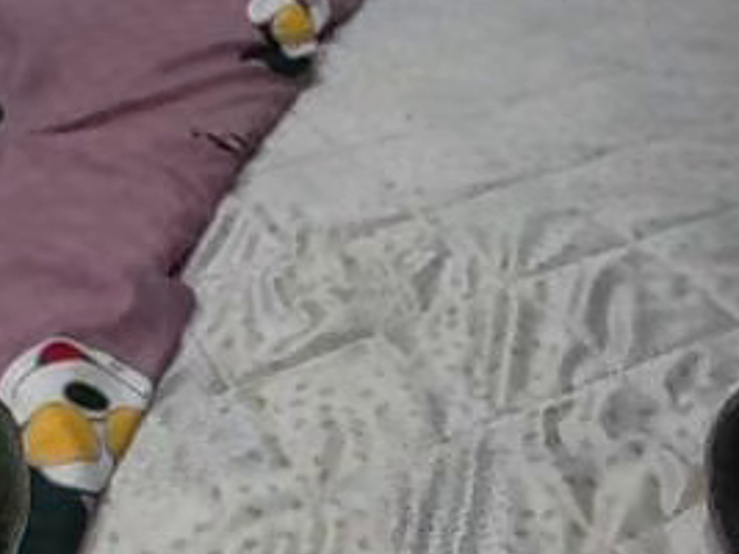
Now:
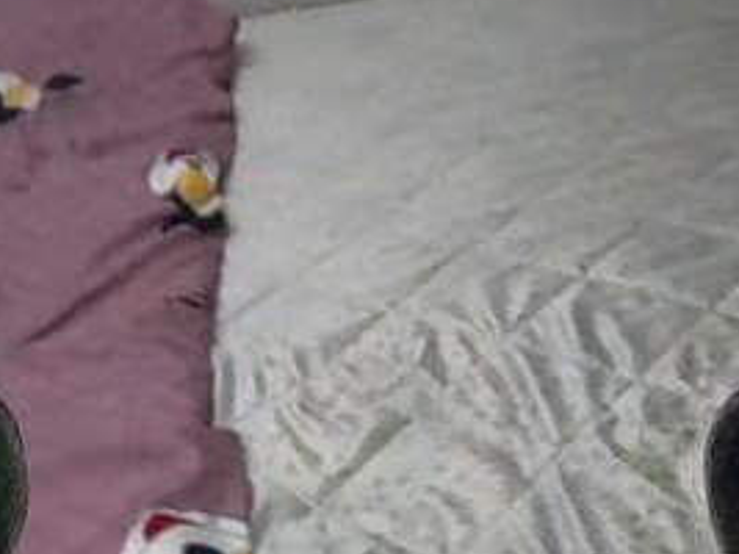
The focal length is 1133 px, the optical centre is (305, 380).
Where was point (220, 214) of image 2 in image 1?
[308, 61]
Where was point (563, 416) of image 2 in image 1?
[520, 384]
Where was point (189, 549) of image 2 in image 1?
[72, 387]
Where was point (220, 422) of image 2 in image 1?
[188, 273]
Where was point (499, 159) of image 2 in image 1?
[623, 90]
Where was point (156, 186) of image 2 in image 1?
[252, 12]
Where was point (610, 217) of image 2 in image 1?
[700, 190]
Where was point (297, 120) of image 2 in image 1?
out of view
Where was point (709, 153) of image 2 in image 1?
out of view
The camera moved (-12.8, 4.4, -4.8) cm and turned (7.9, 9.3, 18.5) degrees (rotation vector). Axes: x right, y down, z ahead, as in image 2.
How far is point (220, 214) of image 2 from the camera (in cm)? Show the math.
Same point in image 1: (308, 61)
Lens distortion: small
With the camera's turn undone = (308, 61) rotated by (-7.9, -9.3, -18.5) degrees = (52, 262)
Disparity in x = 52 - 220 = -168 px
Pixels from centre = 52 - 305 = -253 px
Depth = (focal length · move right - pixels from centre · move ahead) / disparity = (1133 · (-12.8) - (-253) · (-4.8)) / (-168) = (-14502.4 - 1214.4) / (-168) = -15716.8 / (-168) = 93.6 cm
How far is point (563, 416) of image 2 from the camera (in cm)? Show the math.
Same point in image 1: (520, 384)
Lens distortion: small
With the camera's turn undone = (520, 384) rotated by (-7.9, -9.3, -18.5) degrees = (352, 499)
Disparity in x = 352 - 563 = -211 px
Pixels from centre = 352 - 305 = 47 px
Depth = (focal length · move right - pixels from centre · move ahead) / disparity = (1133 · (-12.8) - 47 · (-4.8)) / (-211) = (-14502.4 - (-225.6)) / (-211) = -14276.8 / (-211) = 67.7 cm
